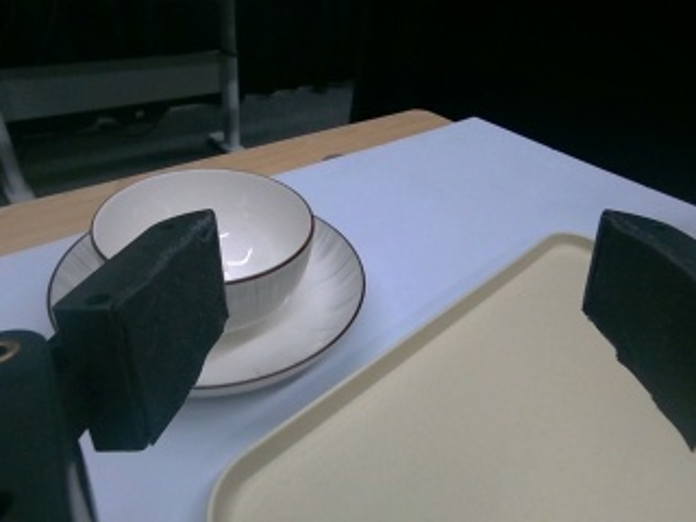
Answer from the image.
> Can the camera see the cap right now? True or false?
false
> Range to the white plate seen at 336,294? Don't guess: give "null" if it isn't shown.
approx. 0.315 meters
